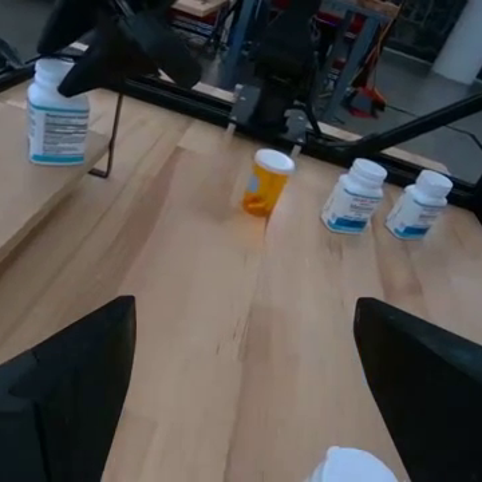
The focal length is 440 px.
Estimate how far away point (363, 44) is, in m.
2.143
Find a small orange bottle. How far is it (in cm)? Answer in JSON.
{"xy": [272, 162], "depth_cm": 48.6}
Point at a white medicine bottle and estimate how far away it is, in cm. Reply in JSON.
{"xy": [58, 114], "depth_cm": 36.3}
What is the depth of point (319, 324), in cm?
39.1
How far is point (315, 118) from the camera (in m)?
0.693
